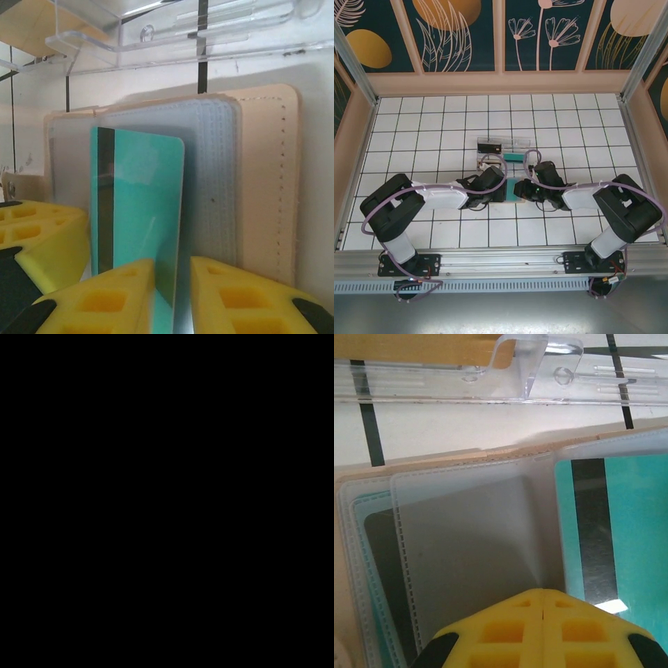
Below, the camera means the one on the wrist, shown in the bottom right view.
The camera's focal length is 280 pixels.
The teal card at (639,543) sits 3.9 centimetres from the gripper's fingertips.
